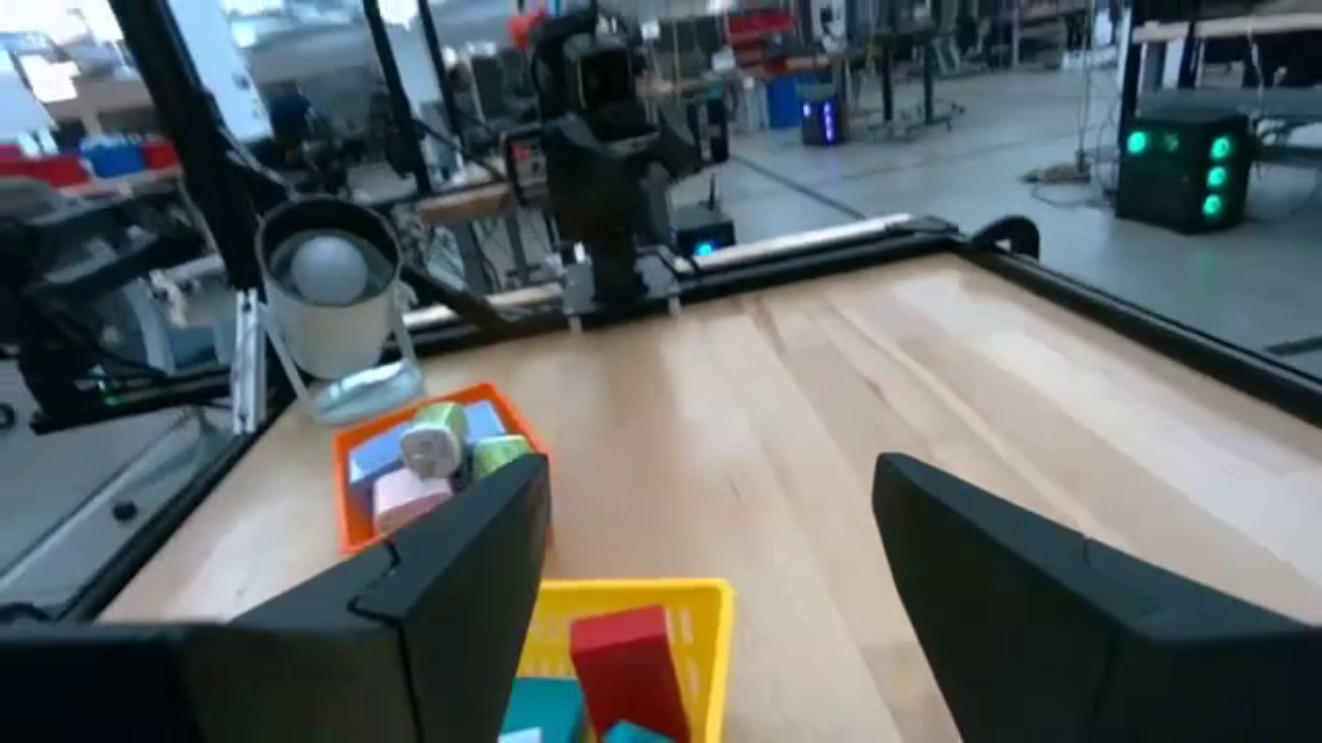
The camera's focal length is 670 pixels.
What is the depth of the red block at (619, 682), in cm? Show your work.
True size ≈ 3.1 cm
Endpoints: (583, 689), (674, 672)
Apparent size = √((674 - 583)² + (689 - 672)²) = 93 px
Depth = focal length × true size / apparent size = 670 × 3.1 / 93 = 22.3 cm
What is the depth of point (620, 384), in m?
0.57
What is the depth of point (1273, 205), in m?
3.05
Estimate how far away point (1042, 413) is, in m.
0.42
